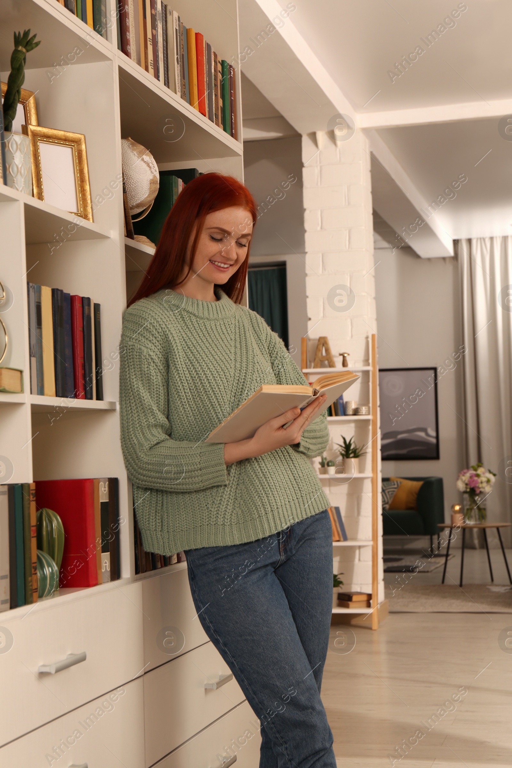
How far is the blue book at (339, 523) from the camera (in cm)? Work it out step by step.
Edges: (334, 506), (344, 541)
Real span ≈ 19.7 cm
Apparent span = √((344 − 334)² + (541 − 506)²) = 36 px
Focal length ≈ 780 px
Depth = focal length × real span ÷ apparent span = 780 × 19.7 ÷ 36 = 426.8 cm
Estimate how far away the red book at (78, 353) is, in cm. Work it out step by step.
Edges: (76, 294), (79, 399)
Real span ≈ 20.2 cm
Apparent span = √((79 − 76)² + (399 − 294)²) = 105 px
Depth = focal length × real span ÷ apparent span = 780 × 20.2 ÷ 105 = 150.1 cm
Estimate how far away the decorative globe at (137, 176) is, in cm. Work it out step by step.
Edges: (129, 137), (135, 214)
Real span ≈ 18.2 cm
Apparent span = √((135 − 129)² + (214 − 137)²) = 77 px
Depth = focal length × real span ÷ apparent span = 780 × 18.2 ÷ 77 = 184.4 cm
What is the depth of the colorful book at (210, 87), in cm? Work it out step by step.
Edges: (208, 43), (210, 120)
Real span ≈ 21.3 cm
Apparent span = √((210 − 208)² + (120 − 43)²) = 77 px
Depth = focal length × real span ÷ apparent span = 780 × 21.3 ÷ 77 = 215.8 cm
